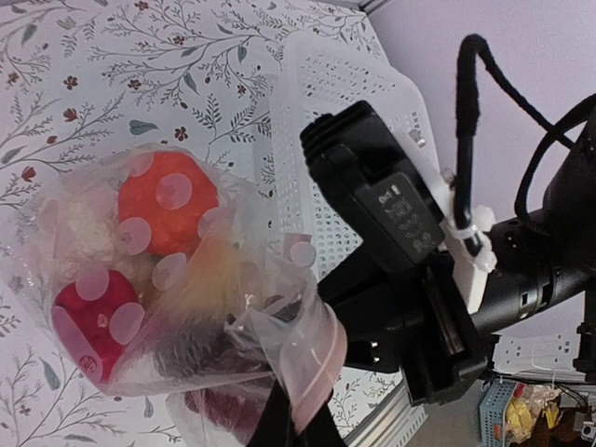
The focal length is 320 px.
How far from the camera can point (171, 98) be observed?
12.90 inches

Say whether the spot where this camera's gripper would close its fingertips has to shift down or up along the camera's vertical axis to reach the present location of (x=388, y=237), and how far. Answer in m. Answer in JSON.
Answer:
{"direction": "up", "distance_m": 0.047}

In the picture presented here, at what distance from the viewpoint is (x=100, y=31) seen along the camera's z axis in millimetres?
280

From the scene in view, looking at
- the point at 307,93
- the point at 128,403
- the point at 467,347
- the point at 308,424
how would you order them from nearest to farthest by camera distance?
the point at 308,424 < the point at 467,347 < the point at 128,403 < the point at 307,93

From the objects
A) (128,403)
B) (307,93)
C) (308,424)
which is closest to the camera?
(308,424)

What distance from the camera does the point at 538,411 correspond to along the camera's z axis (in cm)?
62.7

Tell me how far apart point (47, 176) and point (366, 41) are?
2.003 feet

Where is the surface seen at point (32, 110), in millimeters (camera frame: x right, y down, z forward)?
(-267, -111, 233)

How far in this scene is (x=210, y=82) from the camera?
36.0 centimetres

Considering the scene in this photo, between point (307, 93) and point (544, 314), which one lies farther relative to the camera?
point (544, 314)

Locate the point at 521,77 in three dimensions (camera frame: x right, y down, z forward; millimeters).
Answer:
(439, -276, 467)

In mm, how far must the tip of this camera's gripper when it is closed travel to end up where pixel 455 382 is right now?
71

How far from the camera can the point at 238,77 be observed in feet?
1.261

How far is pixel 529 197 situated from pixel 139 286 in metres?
0.687

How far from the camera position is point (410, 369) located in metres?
0.141

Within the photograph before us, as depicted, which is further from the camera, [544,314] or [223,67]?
[544,314]

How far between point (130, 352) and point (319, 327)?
14.8 centimetres

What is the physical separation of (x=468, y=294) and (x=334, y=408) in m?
0.371

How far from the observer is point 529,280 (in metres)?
0.123

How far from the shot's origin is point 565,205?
0.099 meters

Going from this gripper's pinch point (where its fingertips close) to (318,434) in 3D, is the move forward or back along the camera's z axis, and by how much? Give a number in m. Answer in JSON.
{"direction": "back", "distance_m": 0.034}

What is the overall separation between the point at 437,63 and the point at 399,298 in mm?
643

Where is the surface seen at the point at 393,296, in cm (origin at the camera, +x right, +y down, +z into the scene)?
(4.3, 3.4, 13.3)

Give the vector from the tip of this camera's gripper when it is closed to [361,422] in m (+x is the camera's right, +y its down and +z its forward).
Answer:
(0.104, 0.266, 0.329)

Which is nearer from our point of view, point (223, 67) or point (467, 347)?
point (467, 347)

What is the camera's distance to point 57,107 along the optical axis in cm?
24.9
